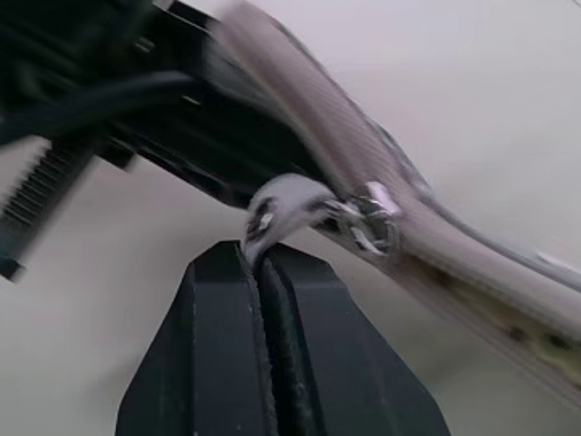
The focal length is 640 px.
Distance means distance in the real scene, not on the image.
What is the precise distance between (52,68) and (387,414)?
93 millimetres

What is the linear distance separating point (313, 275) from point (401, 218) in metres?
0.02

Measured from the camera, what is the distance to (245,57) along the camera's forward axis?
0.11 metres

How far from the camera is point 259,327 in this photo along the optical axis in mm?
73

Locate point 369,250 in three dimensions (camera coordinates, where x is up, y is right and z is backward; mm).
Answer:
(-5, 12, -101)

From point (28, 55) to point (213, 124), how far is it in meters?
0.04

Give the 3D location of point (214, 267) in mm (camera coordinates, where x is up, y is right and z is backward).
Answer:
(-6, -10, -82)

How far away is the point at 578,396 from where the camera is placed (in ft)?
0.35

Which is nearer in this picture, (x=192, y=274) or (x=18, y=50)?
(x=192, y=274)

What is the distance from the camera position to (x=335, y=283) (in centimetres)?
8.1

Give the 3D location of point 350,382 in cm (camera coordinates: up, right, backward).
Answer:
(-1.7, 0.6, -6.7)

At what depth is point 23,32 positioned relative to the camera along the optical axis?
11.7 centimetres

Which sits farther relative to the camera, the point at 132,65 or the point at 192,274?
the point at 132,65

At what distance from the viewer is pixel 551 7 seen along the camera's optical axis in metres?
0.35

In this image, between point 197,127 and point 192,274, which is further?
point 197,127

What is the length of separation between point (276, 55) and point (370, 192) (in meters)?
0.03

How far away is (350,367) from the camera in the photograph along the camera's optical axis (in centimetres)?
6.8

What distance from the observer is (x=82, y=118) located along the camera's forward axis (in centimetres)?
11.7

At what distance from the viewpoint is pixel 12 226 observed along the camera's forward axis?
13.1 cm

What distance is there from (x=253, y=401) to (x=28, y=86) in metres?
0.09
